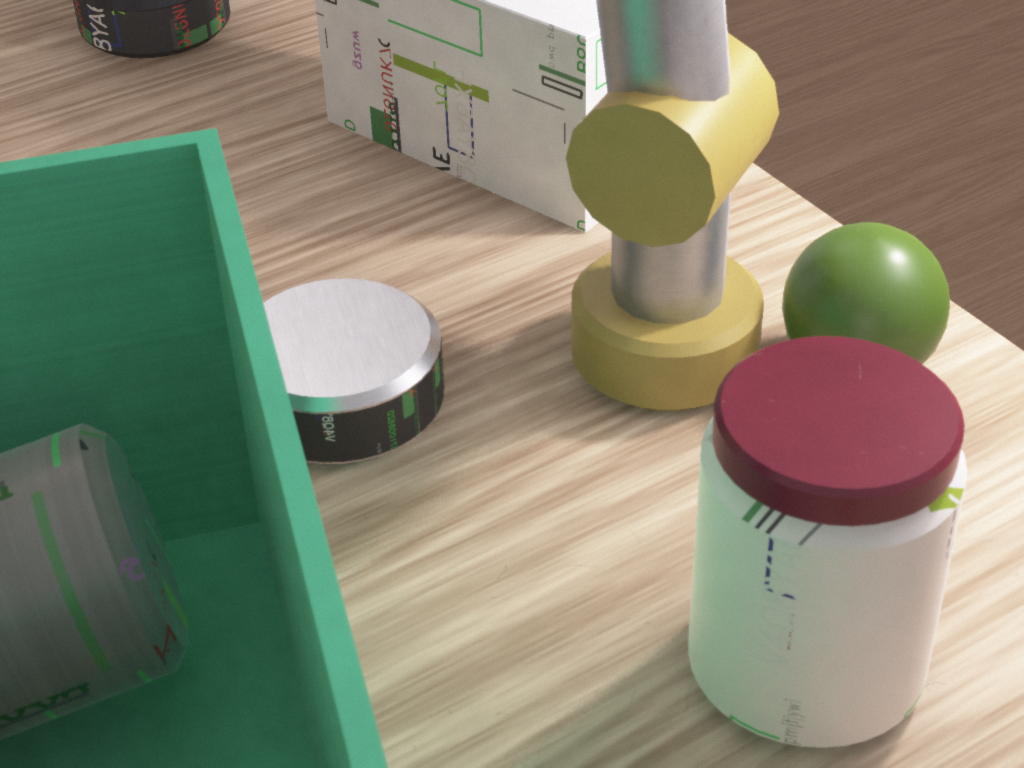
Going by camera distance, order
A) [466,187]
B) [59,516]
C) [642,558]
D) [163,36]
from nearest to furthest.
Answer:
[59,516]
[642,558]
[466,187]
[163,36]

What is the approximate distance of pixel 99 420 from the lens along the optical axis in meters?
0.588

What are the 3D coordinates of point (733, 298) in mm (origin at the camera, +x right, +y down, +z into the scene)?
(90, -35, 685)

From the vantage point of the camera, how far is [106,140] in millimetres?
860

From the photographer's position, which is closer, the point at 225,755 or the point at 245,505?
the point at 225,755

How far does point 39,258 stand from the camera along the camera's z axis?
1.776 feet

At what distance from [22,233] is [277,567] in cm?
13.4

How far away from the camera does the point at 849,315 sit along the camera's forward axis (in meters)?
0.652

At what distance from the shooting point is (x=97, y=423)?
23.16 inches

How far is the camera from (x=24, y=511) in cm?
49.5

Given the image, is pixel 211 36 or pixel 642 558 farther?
pixel 211 36

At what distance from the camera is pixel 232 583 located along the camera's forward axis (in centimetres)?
61.3

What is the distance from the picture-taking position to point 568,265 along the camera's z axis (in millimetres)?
766

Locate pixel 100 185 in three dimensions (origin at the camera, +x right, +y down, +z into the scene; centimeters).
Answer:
(-13.0, -6.3, 53.1)

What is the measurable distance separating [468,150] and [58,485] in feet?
1.178

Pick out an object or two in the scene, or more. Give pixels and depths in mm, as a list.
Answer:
- can [357,367]: 657 mm

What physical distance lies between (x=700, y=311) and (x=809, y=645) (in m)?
0.192

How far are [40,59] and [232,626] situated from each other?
0.453 metres
